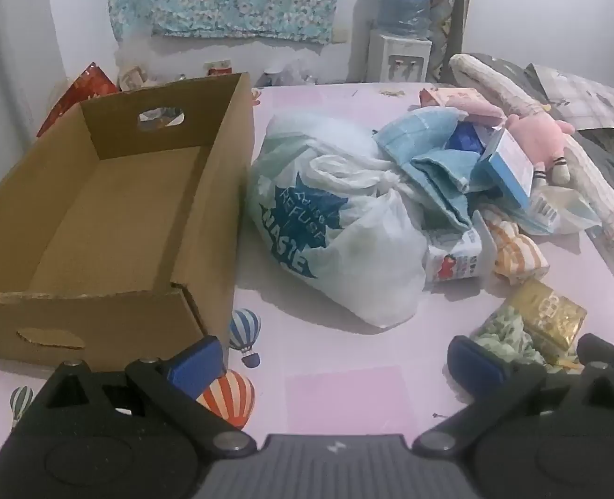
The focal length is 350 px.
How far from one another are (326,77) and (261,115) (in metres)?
1.46

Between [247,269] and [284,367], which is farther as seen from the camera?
[247,269]

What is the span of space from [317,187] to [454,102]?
0.28m

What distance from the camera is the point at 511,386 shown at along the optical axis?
74mm

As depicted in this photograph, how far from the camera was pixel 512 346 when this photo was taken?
0.24 metres

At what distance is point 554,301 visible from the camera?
26.0 cm

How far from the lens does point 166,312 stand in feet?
0.66

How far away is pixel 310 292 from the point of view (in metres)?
0.33

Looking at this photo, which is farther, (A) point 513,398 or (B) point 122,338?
(B) point 122,338

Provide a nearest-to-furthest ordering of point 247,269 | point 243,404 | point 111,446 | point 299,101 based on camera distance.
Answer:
1. point 111,446
2. point 243,404
3. point 247,269
4. point 299,101

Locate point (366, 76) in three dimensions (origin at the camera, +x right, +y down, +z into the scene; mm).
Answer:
(315, -975, 1798)

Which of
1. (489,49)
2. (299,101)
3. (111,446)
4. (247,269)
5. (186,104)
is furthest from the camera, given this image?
(489,49)

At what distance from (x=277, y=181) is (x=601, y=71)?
9.030ft

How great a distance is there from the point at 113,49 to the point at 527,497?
2.10 metres

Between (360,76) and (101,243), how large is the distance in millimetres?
1820

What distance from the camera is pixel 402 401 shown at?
0.813 feet

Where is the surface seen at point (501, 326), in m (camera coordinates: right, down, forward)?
(0.159, 0.064, 0.255)

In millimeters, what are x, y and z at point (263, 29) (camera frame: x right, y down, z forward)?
(-251, -1146, 1577)

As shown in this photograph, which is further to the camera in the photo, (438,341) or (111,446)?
(438,341)

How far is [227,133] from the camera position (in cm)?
30.6

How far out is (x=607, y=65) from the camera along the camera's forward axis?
5.133ft

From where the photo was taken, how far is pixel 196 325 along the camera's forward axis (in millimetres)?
213

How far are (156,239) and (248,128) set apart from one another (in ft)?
0.58
